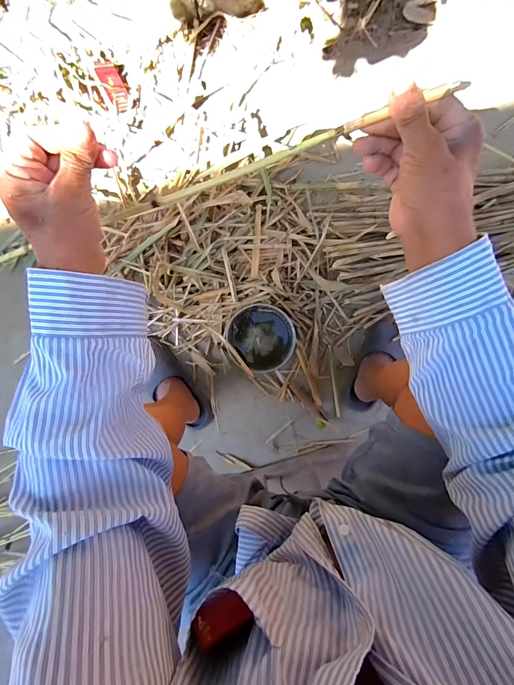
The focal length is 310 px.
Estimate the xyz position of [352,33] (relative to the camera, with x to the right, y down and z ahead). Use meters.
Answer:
(0.231, -0.748, 0.756)

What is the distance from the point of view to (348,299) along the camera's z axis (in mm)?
762

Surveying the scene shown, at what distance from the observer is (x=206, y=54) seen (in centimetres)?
76.3

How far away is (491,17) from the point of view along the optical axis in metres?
0.78

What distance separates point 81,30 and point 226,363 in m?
0.85

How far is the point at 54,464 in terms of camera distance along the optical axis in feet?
0.86

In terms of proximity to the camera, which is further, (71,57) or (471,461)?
(71,57)

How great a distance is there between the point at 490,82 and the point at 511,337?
981 mm

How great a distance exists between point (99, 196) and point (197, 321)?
1.334 feet

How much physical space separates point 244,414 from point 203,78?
0.85 metres

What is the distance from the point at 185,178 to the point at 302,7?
46.7 cm

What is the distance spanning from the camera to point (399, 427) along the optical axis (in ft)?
1.35

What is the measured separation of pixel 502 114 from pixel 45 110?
1.12 meters

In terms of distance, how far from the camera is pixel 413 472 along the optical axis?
0.38 m

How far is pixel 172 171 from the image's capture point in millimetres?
793

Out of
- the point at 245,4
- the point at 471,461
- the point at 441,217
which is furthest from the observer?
the point at 245,4

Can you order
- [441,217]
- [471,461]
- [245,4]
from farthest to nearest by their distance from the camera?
[245,4] → [471,461] → [441,217]

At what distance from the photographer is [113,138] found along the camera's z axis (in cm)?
78.4

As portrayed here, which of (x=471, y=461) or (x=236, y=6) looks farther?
(x=236, y=6)

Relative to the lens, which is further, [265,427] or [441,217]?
[265,427]

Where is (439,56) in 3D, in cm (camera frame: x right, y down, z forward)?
(45.7, -71.8, 78.3)

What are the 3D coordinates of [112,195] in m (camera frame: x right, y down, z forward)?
(-0.376, -0.382, 0.812)

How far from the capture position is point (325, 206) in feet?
2.58
